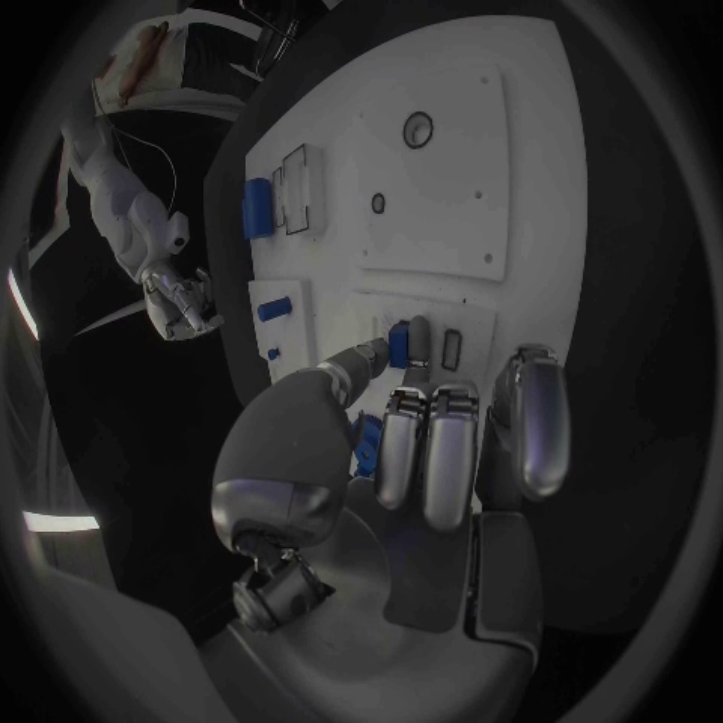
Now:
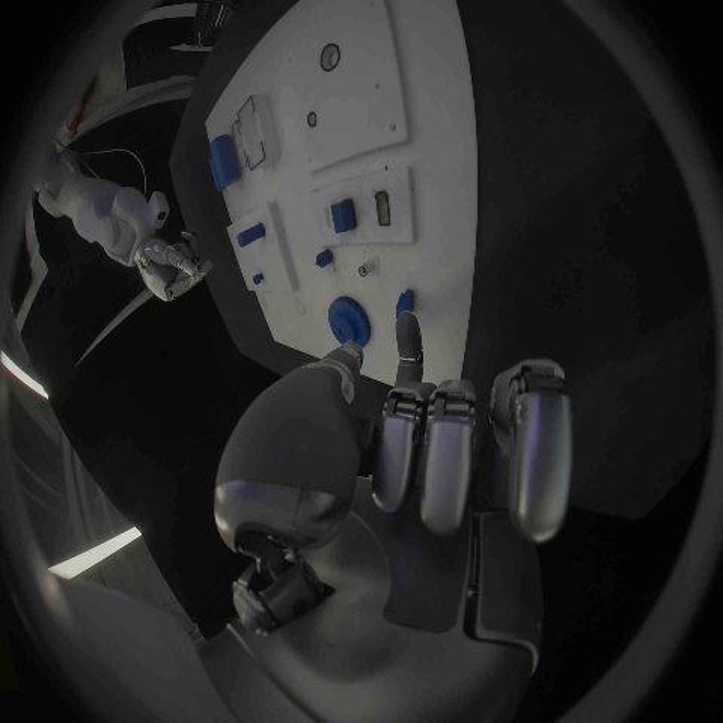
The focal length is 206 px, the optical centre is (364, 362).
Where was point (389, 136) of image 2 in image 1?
[481, 267]
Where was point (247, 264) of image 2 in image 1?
[264, 335]
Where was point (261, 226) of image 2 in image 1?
[287, 301]
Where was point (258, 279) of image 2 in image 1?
[273, 354]
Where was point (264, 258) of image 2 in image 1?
[285, 335]
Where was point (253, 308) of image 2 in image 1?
[263, 376]
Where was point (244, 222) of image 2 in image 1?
[269, 288]
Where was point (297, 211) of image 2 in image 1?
[335, 304]
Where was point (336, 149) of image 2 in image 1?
[405, 255]
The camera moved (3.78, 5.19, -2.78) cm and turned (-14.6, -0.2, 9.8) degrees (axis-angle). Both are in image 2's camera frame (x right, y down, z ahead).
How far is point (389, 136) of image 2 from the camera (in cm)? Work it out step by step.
Same point in image 1: (481, 267)
Lens distortion: too large to triangulate
Depth ≈ 11.3 cm
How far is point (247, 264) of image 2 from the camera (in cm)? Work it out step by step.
Same point in image 1: (264, 335)
Lens distortion: too large to triangulate
Depth ≈ 29.2 cm
